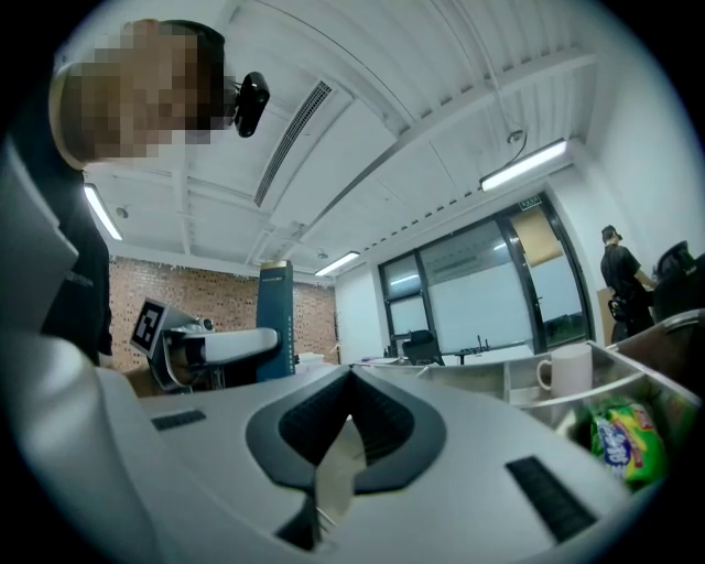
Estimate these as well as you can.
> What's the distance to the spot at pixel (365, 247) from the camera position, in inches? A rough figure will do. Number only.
144
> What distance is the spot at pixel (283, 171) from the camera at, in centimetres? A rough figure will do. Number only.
143
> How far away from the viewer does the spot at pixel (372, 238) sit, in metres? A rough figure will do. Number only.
3.33
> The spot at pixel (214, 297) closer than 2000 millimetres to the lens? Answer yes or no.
No.
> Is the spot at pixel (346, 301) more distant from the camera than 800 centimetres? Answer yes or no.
No.
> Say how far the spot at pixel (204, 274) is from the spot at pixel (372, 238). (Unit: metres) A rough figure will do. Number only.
3.60
